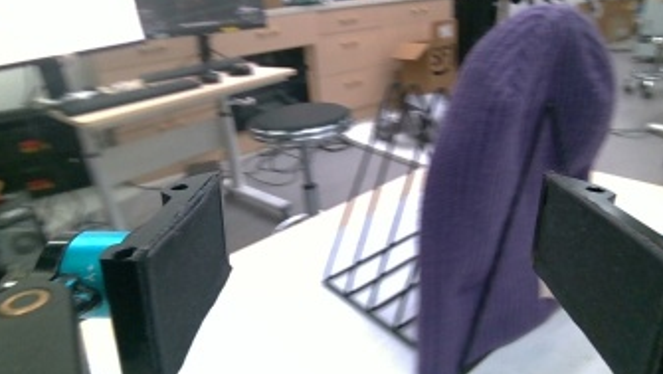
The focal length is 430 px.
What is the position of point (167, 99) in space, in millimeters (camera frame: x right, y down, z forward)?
(-524, -279, 1374)

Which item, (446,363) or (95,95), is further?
(95,95)

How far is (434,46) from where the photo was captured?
9.761 ft

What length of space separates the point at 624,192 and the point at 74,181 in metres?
2.736

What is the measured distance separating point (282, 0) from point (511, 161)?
2792mm

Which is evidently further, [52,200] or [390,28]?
[390,28]

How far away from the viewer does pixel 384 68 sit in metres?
3.208

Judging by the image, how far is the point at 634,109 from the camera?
9.200 feet

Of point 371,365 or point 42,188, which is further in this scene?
point 42,188

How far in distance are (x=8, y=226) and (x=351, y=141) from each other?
6.023 ft

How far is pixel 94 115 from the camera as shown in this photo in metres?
1.271

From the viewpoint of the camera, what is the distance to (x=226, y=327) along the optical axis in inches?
14.96

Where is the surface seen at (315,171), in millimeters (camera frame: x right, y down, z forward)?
(-87, -90, 2426)

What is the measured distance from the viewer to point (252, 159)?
2.729 metres

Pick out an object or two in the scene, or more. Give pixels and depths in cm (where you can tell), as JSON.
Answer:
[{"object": "black wire stand", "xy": [375, 268]}, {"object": "hat", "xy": [515, 187], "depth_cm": 28.2}]

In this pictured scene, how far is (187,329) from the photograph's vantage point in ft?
0.262

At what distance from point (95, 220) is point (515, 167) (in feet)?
7.411

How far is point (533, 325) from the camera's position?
0.336 meters
